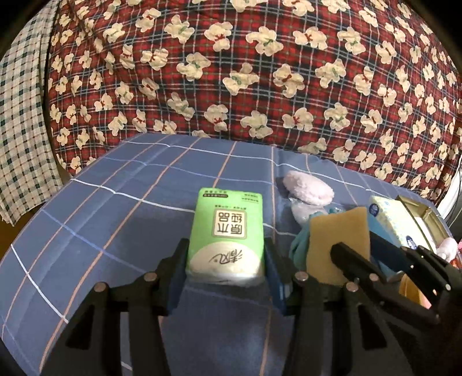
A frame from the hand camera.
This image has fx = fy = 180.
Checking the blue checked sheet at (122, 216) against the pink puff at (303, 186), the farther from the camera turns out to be the pink puff.
